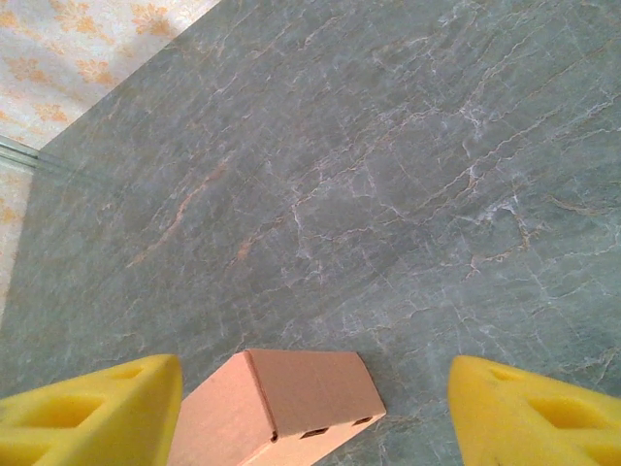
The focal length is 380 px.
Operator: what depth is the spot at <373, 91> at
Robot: 299 mm
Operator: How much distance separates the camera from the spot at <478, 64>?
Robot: 253 mm
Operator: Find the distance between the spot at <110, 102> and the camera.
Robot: 592 mm
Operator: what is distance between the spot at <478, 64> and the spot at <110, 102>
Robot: 556 mm
